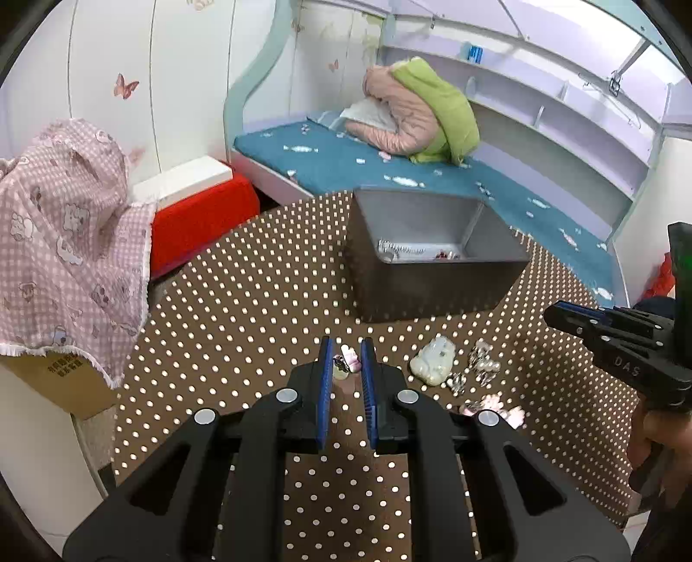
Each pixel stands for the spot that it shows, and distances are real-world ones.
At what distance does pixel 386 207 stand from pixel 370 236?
3.00 inches

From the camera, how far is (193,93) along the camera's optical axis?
2.815 feet

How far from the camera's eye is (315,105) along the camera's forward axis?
1409 millimetres

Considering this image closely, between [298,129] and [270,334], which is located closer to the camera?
[270,334]

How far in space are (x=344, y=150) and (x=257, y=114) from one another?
1.809ft

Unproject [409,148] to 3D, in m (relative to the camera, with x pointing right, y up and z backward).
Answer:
(0.306, 0.629, -1.150)

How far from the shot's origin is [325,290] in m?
0.224

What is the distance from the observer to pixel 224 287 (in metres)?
0.211

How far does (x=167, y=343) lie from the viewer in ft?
0.544

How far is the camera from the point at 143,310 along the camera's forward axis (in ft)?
2.155

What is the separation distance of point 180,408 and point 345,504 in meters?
0.121

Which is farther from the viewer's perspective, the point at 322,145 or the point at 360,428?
the point at 322,145

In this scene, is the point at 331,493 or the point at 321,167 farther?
the point at 321,167

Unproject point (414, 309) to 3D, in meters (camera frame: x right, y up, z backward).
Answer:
(0.053, -0.024, -0.202)

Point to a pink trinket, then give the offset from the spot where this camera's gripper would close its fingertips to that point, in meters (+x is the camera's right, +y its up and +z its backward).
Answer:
(348, 362), offset (0.001, -0.005, 0.011)

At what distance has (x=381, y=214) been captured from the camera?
241 millimetres

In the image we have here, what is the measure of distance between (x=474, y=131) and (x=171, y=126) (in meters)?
1.524

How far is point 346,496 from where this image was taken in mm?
116
